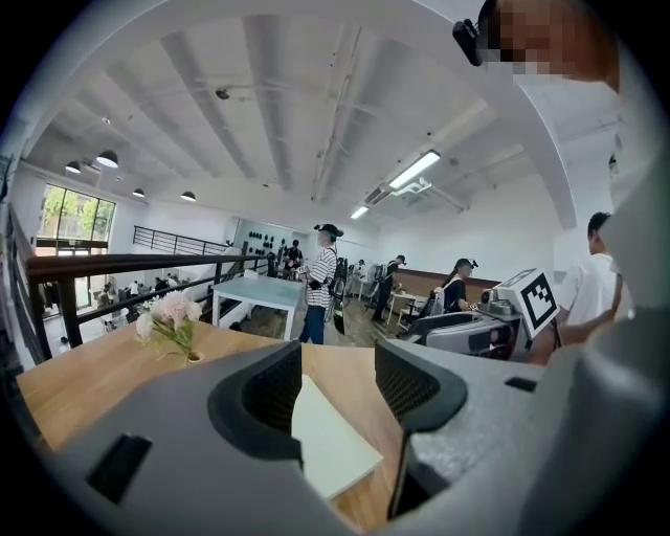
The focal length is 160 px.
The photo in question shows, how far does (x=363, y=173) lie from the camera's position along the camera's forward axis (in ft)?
11.793

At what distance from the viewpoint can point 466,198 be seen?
8.792 feet

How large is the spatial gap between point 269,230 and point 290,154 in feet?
10.890

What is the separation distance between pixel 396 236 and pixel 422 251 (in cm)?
143.2

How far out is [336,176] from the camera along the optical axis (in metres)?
4.061

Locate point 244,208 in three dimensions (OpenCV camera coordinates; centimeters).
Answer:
(-360.7, -215.0, 544.2)

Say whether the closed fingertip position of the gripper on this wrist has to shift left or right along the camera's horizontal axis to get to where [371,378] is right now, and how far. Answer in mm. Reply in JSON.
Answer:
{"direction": "right", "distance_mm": 134}

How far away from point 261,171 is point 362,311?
18.694 ft

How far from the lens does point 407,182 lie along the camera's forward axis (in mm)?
2697

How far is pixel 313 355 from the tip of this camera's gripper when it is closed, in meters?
0.677

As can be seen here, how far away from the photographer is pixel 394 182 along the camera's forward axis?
273.4 cm

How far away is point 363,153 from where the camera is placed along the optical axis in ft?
9.433

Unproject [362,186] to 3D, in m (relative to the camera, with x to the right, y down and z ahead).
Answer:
(0.735, -2.225, 4.244)

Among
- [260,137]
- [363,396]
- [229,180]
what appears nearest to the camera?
[363,396]

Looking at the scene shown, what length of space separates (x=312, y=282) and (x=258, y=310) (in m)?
1.873

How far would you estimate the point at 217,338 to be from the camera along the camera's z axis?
0.569 m

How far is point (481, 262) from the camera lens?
2304 millimetres

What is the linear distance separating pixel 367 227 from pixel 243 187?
519.3 centimetres

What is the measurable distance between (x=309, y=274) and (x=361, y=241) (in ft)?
15.800

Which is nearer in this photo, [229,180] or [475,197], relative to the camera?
[475,197]

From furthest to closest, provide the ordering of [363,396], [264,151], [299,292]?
[264,151] > [299,292] > [363,396]

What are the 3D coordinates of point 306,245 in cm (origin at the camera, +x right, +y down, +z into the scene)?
(-122.7, -73.5, 614.6)

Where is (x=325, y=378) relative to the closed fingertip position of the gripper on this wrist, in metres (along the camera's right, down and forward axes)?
(-0.054, 0.384, 0.413)

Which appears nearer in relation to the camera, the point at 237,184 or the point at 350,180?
the point at 350,180

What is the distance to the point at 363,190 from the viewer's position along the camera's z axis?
4.412m

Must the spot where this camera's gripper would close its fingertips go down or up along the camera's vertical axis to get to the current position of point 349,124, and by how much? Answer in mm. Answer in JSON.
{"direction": "up", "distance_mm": 2475}

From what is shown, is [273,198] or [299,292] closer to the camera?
[299,292]
